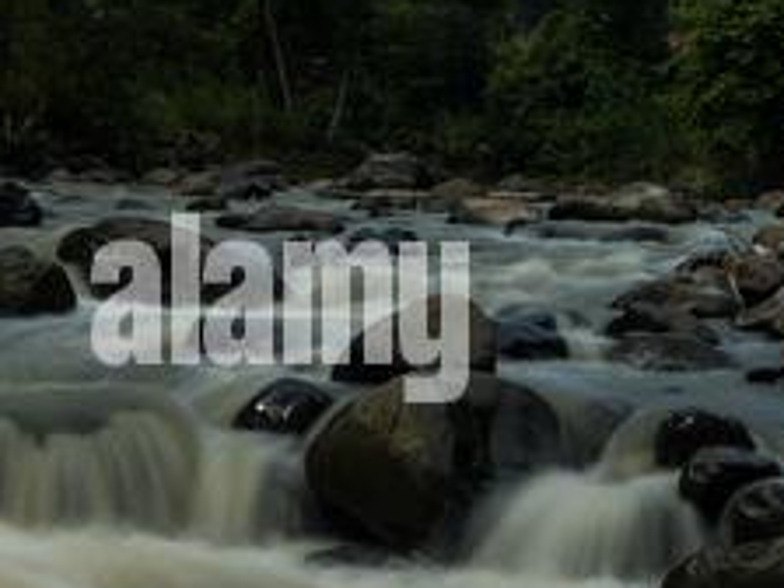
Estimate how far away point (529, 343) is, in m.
9.05
